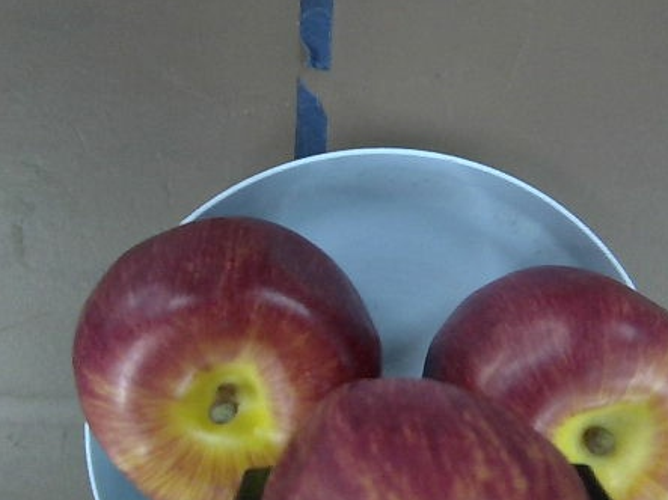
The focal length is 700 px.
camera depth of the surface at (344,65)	0.218 meters
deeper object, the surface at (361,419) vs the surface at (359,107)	the surface at (359,107)
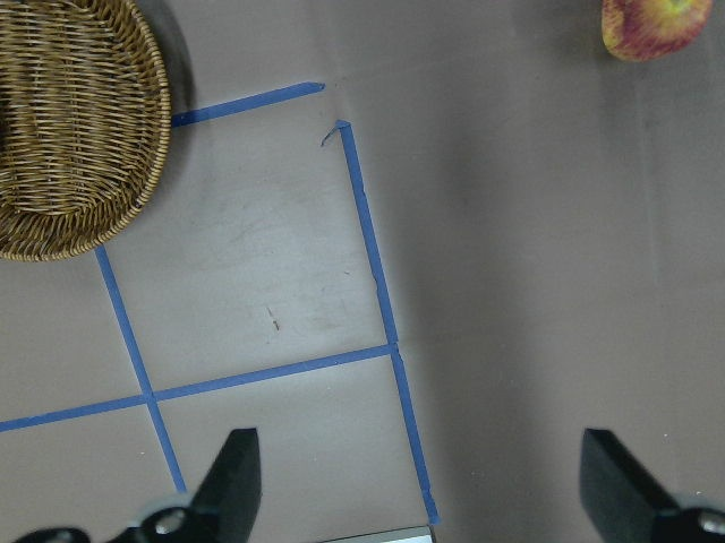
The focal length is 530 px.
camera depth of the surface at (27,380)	0.502 meters
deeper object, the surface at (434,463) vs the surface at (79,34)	the surface at (434,463)
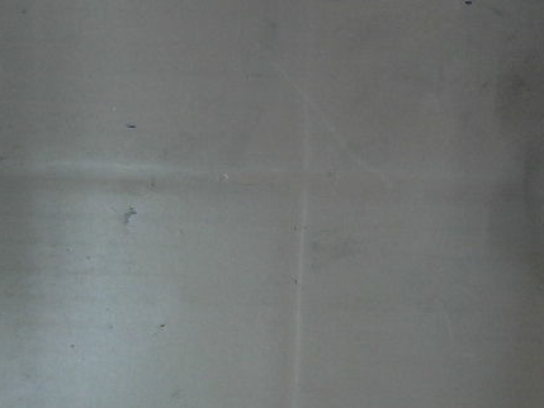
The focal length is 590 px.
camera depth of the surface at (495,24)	0.398 meters
